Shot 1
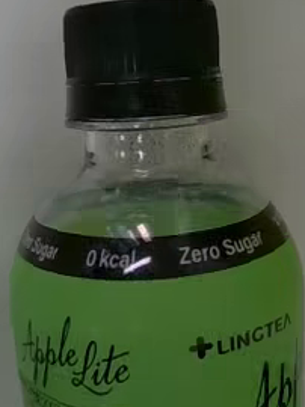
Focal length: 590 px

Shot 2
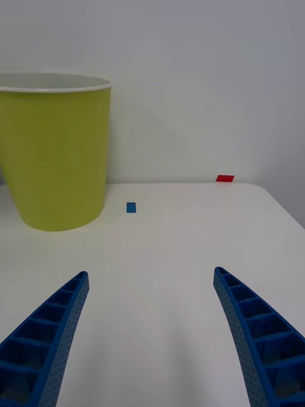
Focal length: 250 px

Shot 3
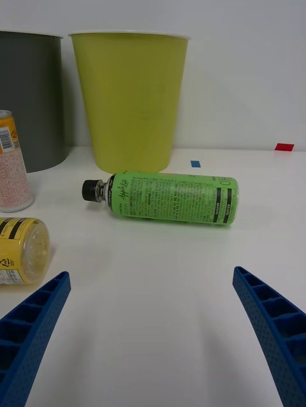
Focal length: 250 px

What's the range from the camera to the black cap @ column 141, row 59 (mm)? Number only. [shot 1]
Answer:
107
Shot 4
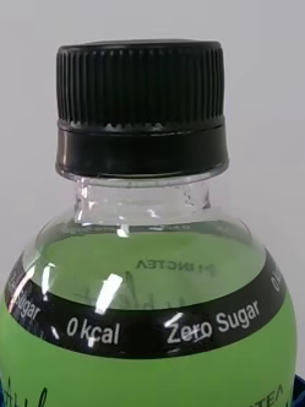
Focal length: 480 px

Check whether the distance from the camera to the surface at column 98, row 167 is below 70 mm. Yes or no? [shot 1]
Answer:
no
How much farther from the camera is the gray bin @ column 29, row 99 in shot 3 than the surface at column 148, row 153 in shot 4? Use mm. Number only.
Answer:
296
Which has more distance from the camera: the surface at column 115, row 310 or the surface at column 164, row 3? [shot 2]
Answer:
surface at column 164, row 3
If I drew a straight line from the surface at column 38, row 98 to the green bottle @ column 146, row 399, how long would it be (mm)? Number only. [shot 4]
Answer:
408
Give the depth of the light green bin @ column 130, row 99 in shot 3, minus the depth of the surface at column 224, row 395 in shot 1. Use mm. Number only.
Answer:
292
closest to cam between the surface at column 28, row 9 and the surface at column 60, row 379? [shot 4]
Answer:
surface at column 60, row 379
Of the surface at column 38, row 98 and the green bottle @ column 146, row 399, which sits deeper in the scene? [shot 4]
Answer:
surface at column 38, row 98
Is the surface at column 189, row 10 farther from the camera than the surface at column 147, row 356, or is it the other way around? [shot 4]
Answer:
surface at column 189, row 10
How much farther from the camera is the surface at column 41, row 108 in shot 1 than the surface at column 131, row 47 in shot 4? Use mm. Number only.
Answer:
28
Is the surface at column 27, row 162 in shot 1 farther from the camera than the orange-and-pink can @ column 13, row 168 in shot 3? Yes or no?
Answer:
no
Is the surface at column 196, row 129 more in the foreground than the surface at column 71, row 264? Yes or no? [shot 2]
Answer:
no
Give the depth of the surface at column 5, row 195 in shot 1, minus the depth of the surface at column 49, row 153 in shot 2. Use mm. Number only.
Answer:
-197
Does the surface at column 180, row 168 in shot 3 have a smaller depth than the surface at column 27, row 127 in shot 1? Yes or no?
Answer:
no
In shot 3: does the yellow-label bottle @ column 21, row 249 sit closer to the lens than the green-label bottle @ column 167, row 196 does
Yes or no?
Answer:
yes
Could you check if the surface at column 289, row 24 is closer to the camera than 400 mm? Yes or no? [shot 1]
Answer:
yes
